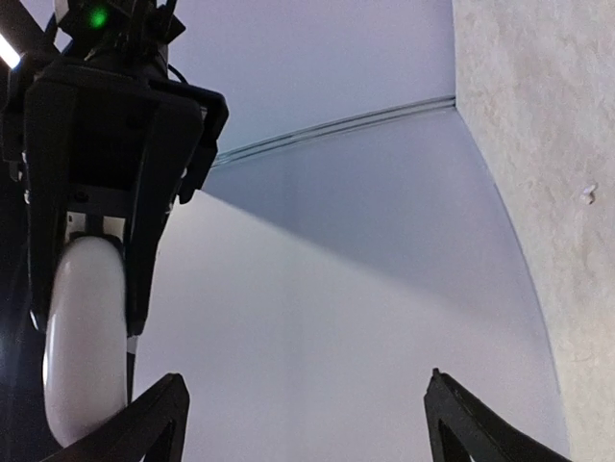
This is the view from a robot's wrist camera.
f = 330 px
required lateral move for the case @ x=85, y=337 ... left
